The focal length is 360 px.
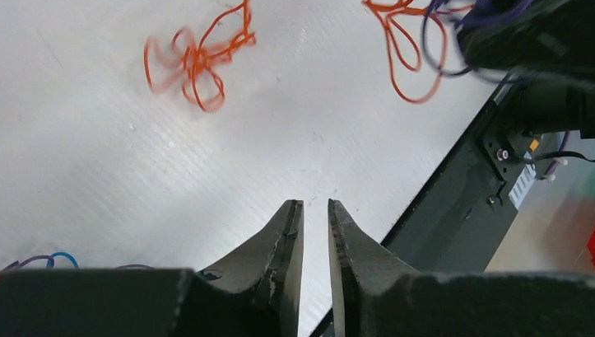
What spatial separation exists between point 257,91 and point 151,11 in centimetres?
9.1

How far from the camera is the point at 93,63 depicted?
232 mm

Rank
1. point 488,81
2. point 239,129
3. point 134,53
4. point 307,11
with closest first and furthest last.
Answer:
point 134,53, point 239,129, point 307,11, point 488,81

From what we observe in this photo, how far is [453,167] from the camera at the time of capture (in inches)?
15.10

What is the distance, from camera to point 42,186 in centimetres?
22.2

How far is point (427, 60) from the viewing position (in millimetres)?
364

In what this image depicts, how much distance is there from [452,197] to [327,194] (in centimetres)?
16.2

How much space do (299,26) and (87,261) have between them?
23.3 cm

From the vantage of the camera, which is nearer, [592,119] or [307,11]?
[307,11]

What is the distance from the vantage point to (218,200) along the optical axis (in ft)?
0.88

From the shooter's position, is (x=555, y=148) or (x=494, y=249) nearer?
(x=494, y=249)

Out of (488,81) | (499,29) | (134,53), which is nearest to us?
(499,29)

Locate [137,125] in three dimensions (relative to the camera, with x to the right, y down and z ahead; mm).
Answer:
(-108, -29, 244)

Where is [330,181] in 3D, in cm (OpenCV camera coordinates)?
(2.9, 1.2, 31.1)

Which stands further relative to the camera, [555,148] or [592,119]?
[555,148]

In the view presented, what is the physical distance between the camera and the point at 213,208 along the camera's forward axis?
26.7 cm

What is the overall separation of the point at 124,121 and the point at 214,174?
0.07 m

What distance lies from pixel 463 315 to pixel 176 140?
9.80 inches

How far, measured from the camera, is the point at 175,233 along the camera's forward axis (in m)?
0.26

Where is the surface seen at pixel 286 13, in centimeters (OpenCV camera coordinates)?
(-0.9, -12.8, 29.1)

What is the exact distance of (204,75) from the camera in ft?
0.86

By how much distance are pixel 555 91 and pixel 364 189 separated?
264mm

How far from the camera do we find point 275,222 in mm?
113
